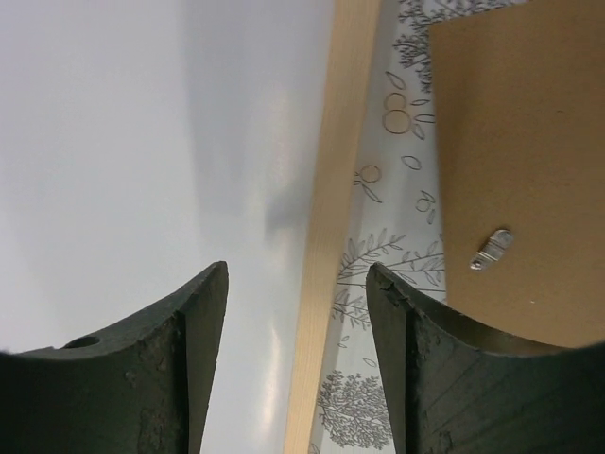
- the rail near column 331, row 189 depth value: 7 inches
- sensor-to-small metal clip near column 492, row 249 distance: 6 inches
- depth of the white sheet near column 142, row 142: 7 inches
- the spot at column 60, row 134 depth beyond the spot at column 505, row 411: 5 inches
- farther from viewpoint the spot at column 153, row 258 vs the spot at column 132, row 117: the spot at column 153, row 258
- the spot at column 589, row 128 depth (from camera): 5 inches
